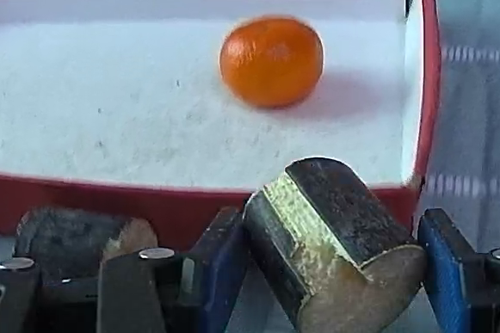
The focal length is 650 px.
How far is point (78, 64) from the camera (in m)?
0.330
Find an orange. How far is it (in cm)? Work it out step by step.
Pixel: (269, 57)
Opposite edges: (219, 62), (323, 62)
Apparent size = 323 - 219 = 104 px
True size ≈ 4.6 cm
Depth = focal length · true size / apparent size = 650 · 4.6 / 104 = 28.7 cm
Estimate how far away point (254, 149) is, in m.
0.264
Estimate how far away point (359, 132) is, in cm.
27.1
